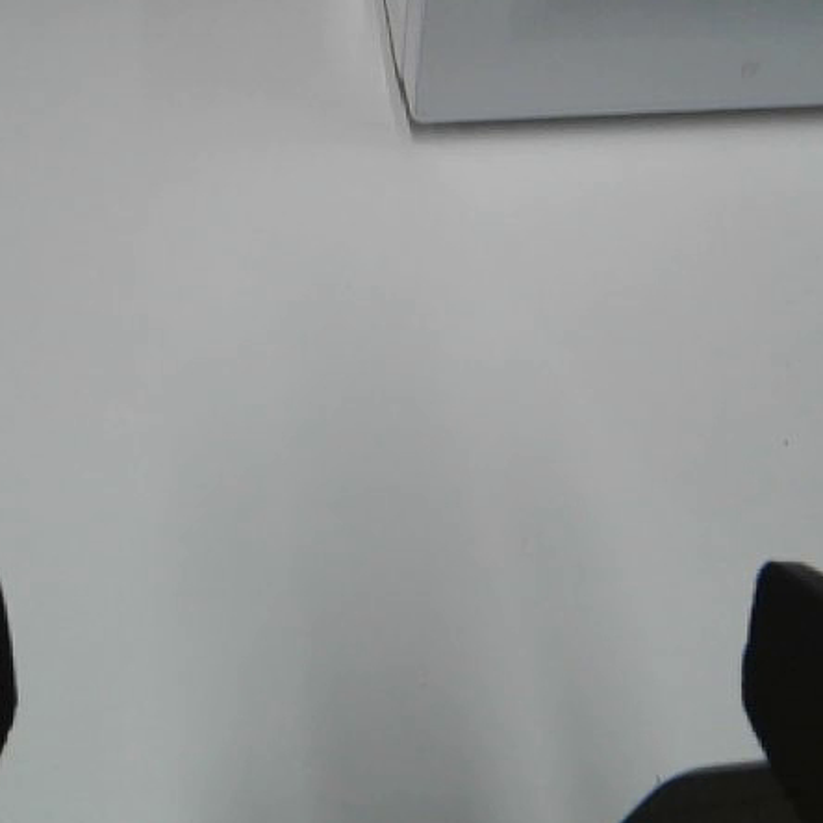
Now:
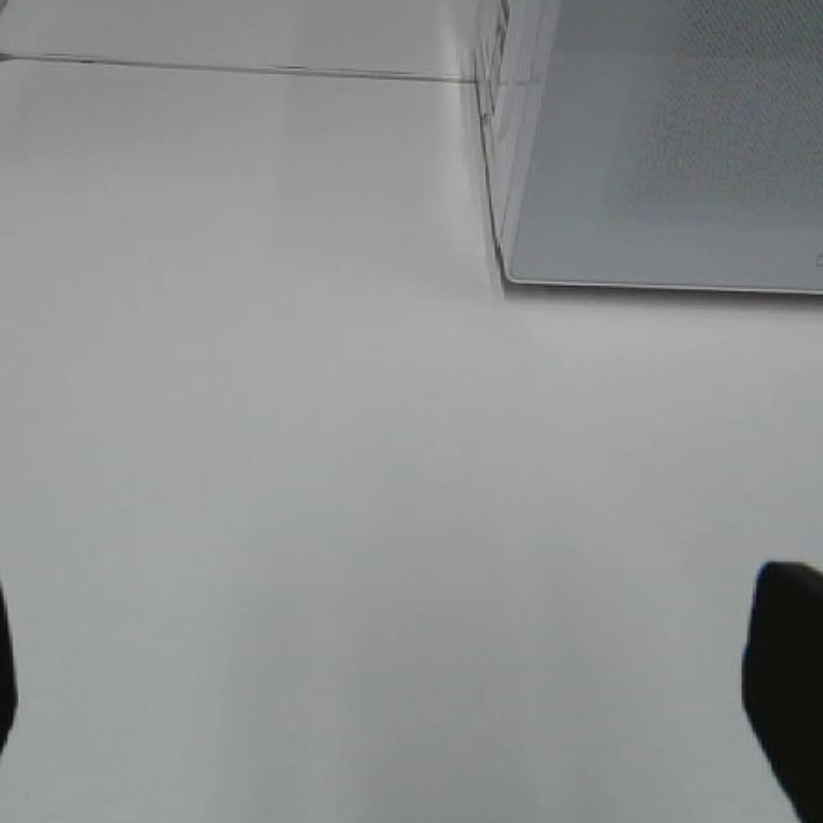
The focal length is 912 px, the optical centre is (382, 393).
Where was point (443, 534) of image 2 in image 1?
[365, 420]
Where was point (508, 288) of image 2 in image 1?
[415, 128]
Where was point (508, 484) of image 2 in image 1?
[431, 357]
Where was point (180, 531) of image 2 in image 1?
[73, 447]
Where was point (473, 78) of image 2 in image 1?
out of view
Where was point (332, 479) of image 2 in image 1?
[238, 370]
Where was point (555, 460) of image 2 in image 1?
[479, 324]
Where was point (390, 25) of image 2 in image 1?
out of view
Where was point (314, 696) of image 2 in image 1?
[239, 613]
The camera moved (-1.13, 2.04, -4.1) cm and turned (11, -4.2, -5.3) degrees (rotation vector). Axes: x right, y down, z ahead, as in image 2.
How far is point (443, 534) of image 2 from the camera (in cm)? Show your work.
Match in image 1: (365, 420)
Lens distortion: small
Without the rotation = (365, 420) rotated by (-11, 4.2, 5.3) degrees = (422, 600)
Disparity in y = 600 - 534 = 66 px
Pixels from centre = 600 - 393 = 207 px
Depth = (focal length * move down - pixels from centre * move ahead) / disparity = (912 * 2.04 - 207 * (-4.1)) / 66 = (1860.48 - (-848.7)) / 66 = 2709.18 / 66 = 41.0 cm
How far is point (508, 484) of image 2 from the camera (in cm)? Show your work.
Match in image 1: (431, 357)
Lens distortion: small
Without the rotation = (431, 357) rotated by (-11, 4.2, 5.3) degrees = (494, 541)
Disparity in y = 541 - 484 = 57 px
Pixels from centre = 541 - 393 = 148 px
Depth = (focal length * move down - pixels from centre * move ahead) / disparity = (912 * 2.04 - 148 * (-4.1)) / 57 = (1860.48 - (-606.8)) / 57 = 2467.28 / 57 = 43.3 cm
